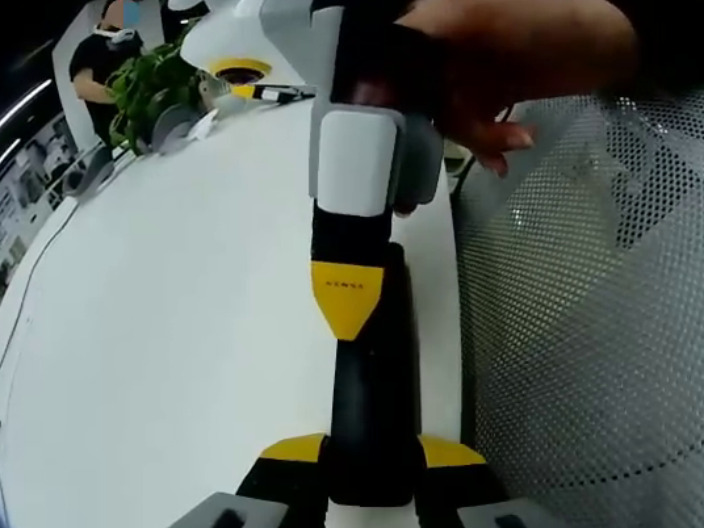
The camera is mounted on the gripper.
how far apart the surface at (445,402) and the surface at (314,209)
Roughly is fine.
11 cm
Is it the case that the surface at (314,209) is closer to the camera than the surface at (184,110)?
yes
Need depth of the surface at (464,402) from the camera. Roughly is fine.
12 cm
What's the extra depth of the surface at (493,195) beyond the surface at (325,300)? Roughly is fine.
7 cm
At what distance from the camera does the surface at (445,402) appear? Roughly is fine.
12 cm
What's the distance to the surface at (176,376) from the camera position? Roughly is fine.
14 cm
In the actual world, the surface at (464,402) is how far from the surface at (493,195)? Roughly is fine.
14 cm
